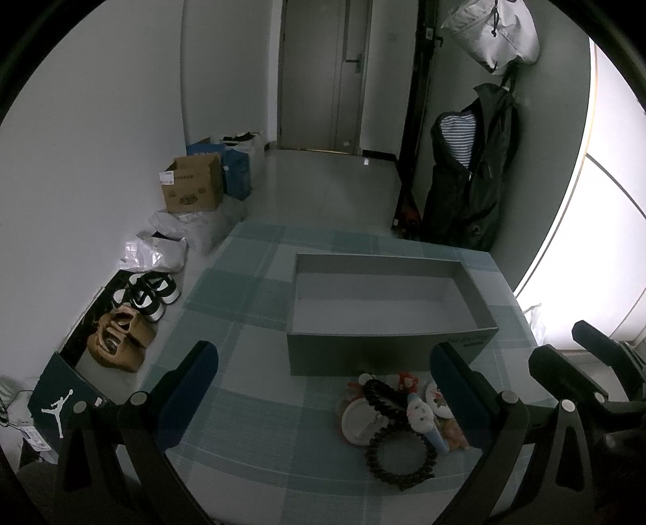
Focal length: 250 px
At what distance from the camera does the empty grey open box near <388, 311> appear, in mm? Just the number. 262
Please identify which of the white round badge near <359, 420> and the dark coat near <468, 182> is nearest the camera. white round badge
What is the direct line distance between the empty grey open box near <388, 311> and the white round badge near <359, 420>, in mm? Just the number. 125
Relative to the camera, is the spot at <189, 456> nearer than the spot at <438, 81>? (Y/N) Y
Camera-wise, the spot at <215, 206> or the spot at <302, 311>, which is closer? spot at <302, 311>
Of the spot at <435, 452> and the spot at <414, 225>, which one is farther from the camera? spot at <414, 225>
